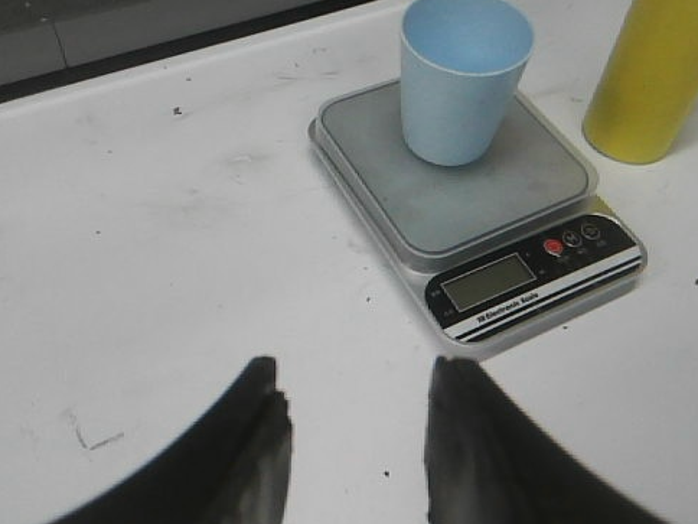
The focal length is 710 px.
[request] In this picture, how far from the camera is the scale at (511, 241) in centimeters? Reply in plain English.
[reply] Maybe 42.6 cm.
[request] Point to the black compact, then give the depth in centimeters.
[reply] This photo doesn't show any black compact.
